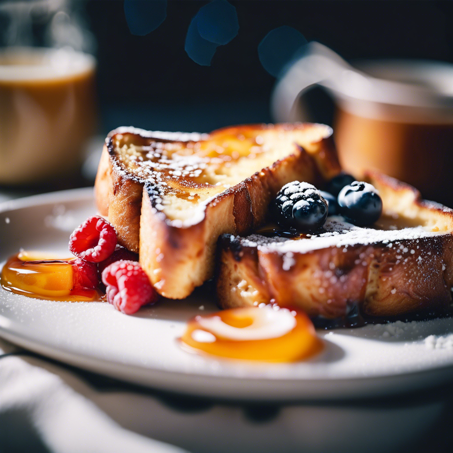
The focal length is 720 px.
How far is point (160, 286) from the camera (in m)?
0.25
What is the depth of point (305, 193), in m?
0.27
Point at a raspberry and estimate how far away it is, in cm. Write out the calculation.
Pixel: (128, 286)
Edge pixels: (109, 264), (143, 305)
Size in pixels = sqrt((143 - 109)**2 + (305 - 264)**2) = 53 px
Real size ~ 1.8 cm
Distance from the camera = focal length * real size / size in pixels = 720 * 1.8 / 53 = 24.5 cm
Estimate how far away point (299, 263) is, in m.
0.25
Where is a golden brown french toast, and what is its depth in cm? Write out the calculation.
Pixel: (200, 190)
Edge pixels: (113, 223), (331, 140)
Size in pixels = sqrt((331 - 113)**2 + (223 - 140)**2) = 233 px
Real size ~ 9.2 cm
Distance from the camera = focal length * real size / size in pixels = 720 * 9.2 / 233 = 28.4 cm
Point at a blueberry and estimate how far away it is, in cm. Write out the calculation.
Pixel: (300, 207)
Edge pixels: (277, 196), (325, 218)
Size in pixels = sqrt((325 - 277)**2 + (218 - 196)**2) = 53 px
Real size ~ 2.0 cm
Distance from the camera = focal length * real size / size in pixels = 720 * 2.0 / 53 = 27.2 cm
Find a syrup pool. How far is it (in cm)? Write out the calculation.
Pixel: (253, 335)
Edge pixels: (184, 332), (321, 342)
Size in pixels = sqrt((321 - 184)**2 + (342 - 332)**2) = 137 px
Real size ~ 4.4 cm
Distance from the camera = focal length * real size / size in pixels = 720 * 4.4 / 137 = 23.1 cm
